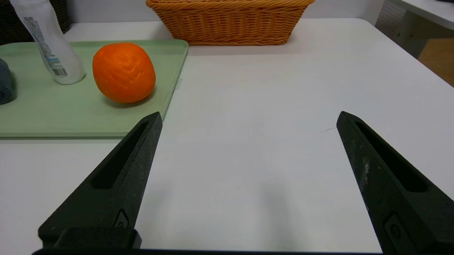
1. Pushing it away from the image centre, which direction does the white bottle at [35, 11] go: left or right? Return JSON.
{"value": "left"}
2. If the image were flipped top-to-bottom, would the orange at [123, 69] lie to the left or right of the white bottle at [35, 11]? Return JSON.
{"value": "right"}
3. Suppose the image is rotated 180 degrees. Which of the orange at [123, 69] or the white bottle at [35, 11] would end up nearer the bottom edge? Return JSON.
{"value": "the white bottle"}
4. Suppose the photo fades out column by column, beginning on the right. Is the orange at [123, 69] gone before the middle of the picture? Return JSON.
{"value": "no"}
